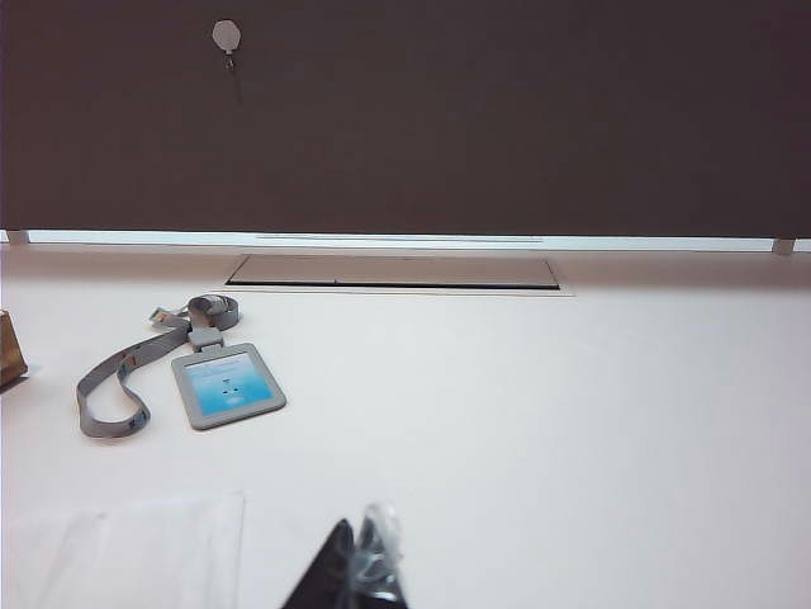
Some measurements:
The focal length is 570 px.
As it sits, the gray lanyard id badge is 0.018 meters tall.
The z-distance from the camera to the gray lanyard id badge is 0.528 meters.
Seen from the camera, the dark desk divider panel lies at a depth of 0.675 meters.
